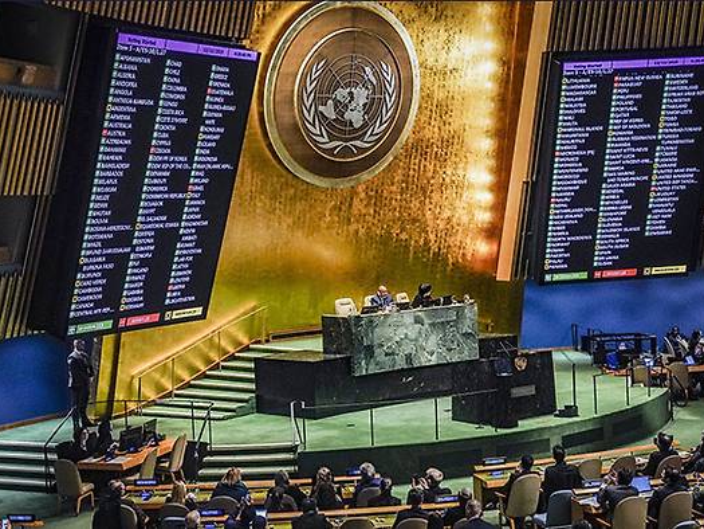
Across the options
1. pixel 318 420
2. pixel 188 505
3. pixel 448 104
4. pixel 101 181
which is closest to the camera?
pixel 188 505

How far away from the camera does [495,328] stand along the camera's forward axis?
29.2 metres

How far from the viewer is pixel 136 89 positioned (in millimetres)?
19257

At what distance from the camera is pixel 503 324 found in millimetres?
29307

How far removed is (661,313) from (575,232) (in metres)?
8.88

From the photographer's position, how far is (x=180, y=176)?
20.4 meters

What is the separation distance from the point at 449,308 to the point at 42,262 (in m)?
7.08

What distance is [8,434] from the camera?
75.0 ft

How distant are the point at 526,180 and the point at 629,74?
325cm

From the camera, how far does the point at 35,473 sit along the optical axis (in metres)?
20.9

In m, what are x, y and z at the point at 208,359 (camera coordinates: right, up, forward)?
(-2.51, -1.65, 25.54)

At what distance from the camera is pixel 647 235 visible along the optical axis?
2445 cm

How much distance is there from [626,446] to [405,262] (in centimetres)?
672

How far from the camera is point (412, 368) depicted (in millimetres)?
24144

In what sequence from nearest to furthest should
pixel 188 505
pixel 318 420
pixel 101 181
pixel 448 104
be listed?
1. pixel 188 505
2. pixel 101 181
3. pixel 318 420
4. pixel 448 104

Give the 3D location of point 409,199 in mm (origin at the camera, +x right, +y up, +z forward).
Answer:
(1096, 1236, 27801)

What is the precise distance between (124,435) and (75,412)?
168 cm

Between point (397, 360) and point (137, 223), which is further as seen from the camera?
point (397, 360)

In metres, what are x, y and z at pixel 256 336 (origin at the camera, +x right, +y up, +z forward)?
(-1.72, -1.30, 26.43)

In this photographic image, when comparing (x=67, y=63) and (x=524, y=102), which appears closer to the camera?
(x=67, y=63)

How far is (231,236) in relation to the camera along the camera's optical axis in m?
25.7

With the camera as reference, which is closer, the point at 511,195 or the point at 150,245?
the point at 150,245

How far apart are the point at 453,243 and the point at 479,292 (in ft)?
3.80
